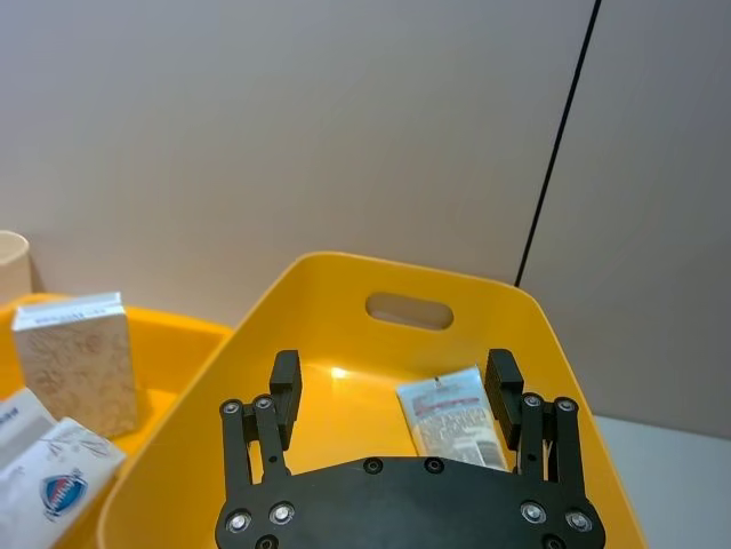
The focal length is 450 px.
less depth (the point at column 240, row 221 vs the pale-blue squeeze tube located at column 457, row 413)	The pale-blue squeeze tube located at column 457, row 413.
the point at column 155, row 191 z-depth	39.7 cm.
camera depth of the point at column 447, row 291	39.2 cm.
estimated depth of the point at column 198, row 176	38.6 cm.
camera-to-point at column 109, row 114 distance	37.4 cm.
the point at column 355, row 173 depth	36.7 cm.
